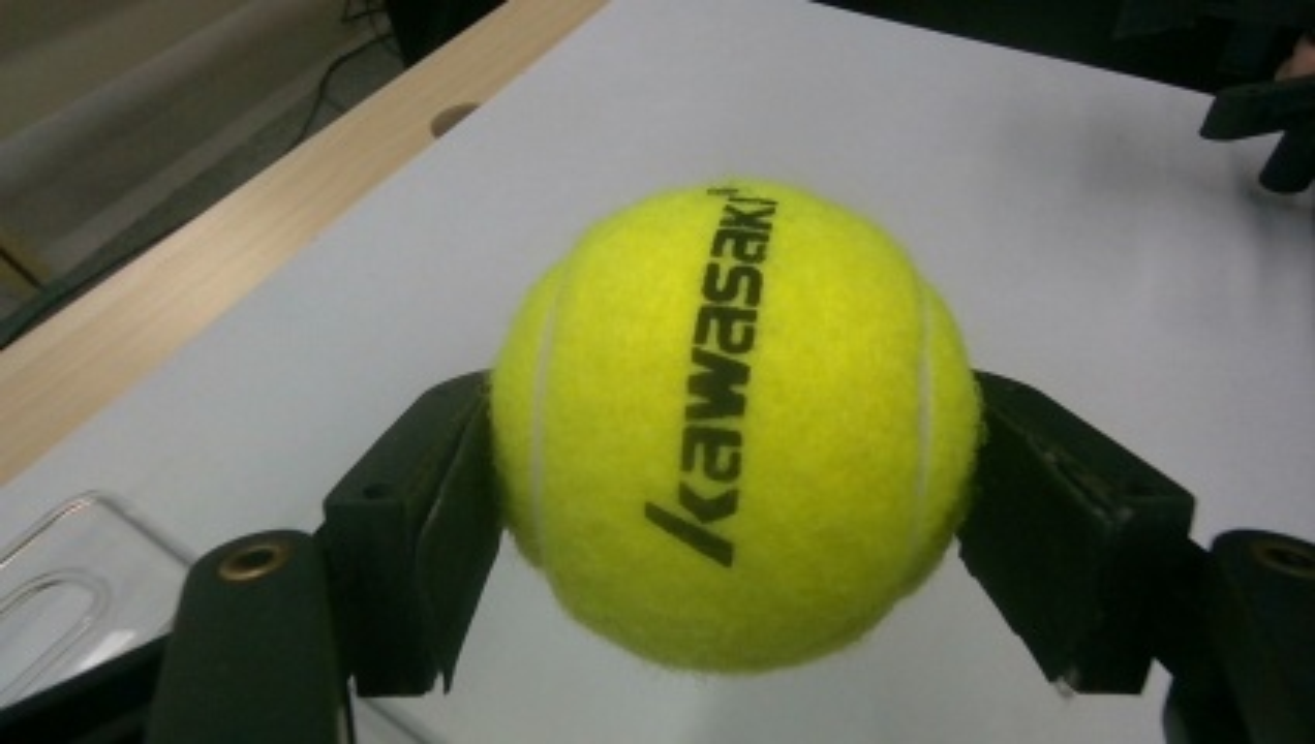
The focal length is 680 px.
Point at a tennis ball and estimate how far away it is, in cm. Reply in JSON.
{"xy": [733, 395], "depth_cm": 5.8}
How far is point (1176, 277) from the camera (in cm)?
36.6
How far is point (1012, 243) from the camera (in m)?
0.38
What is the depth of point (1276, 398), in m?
0.32
